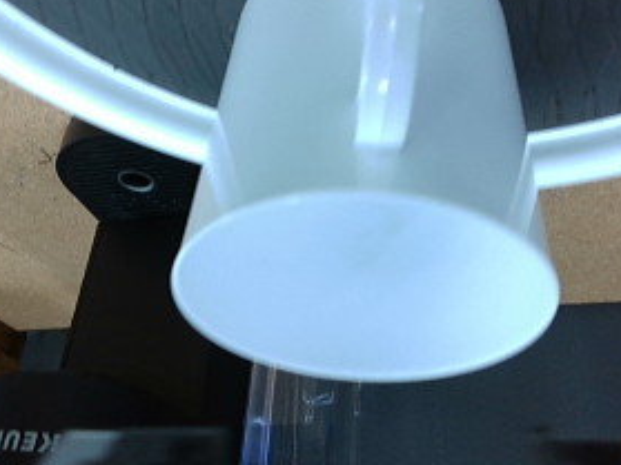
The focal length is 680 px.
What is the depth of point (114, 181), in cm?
52.6
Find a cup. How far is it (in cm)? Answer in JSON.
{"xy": [421, 283], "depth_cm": 14.8}
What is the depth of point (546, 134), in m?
0.208
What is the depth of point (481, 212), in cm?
10.5
